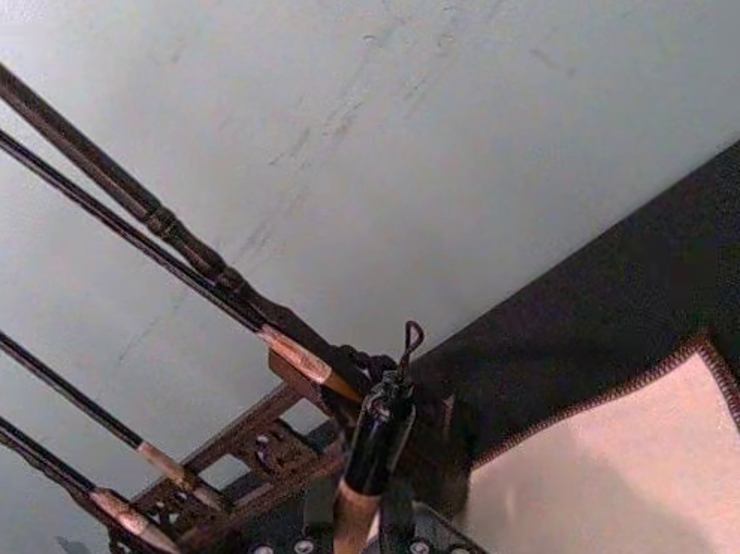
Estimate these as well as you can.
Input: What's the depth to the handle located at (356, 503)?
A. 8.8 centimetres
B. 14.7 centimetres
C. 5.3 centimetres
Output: B
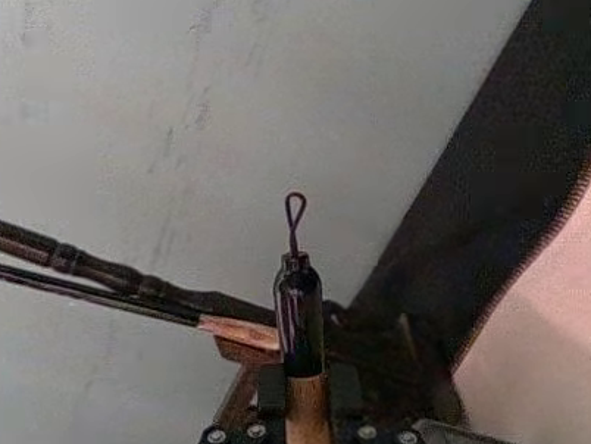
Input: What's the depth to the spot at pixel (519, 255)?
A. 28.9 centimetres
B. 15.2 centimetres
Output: A
